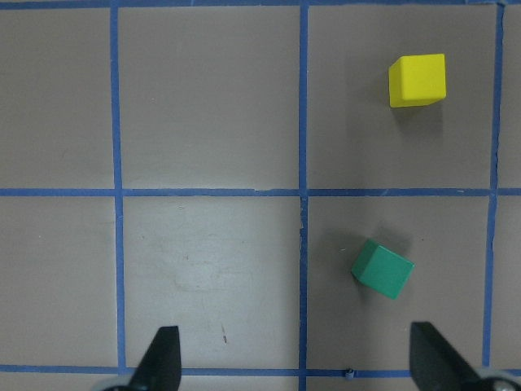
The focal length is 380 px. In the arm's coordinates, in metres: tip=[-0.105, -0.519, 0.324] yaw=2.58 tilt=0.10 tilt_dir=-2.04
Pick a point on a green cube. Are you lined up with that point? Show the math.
Green cube: at (380, 269)
Spot straight below the gripper: (277, 238)
Error right in the image ≈ 0.118 m
Error up in the image ≈ -0.031 m
Image right, in the arm's axes = (cos(yaw), sin(yaw)) = (cos(2.58), sin(2.58)) = (-0.846, 0.533)
Image up, in the arm's axes = (-sin(yaw), cos(yaw)) = (-0.533, -0.846)
Move = error right * image right + error up * image up = 0.118 * (-0.846, 0.533) + (-0.031) * (-0.533, -0.846) = (-0.083, 0.089) m
New position = tip + move = (-0.105, -0.519) + (-0.083, 0.089) = (-0.188, -0.430) m
Distance to move = sqrt((-0.083)^2 + 0.089^2) = 0.122 m
Lined up (within 0.02 m)? 0.122 >= 0.02, so no
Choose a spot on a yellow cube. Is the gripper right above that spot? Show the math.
Yellow cube: at (417, 76)
Spot straight below the gripper: (277, 238)
Error right in the image ≈ 0.160 m
Error up in the image ≈ 0.186 m
Image right, in the arm's axes = (cos(yaw), sin(yaw)) = (cos(2.58), sin(2.58)) = (-0.846, 0.533)
Image up, in the arm's axes = (-sin(yaw), cos(yaw)) = (-0.533, -0.846)
Move = error right * image right + error up * image up = 0.160 * (-0.846, 0.533) + 0.186 * (-0.533, -0.846) = (-0.234, -0.072) m
New position = tip + move = (-0.105, -0.519) + (-0.234, -0.072) = (-0.339, -0.591) m
Distance to move = sqrt((-0.234)^2 + (-0.072)^2) = 0.245 m
Lined up (within 0.02 m)? 0.245 >= 0.02, so no
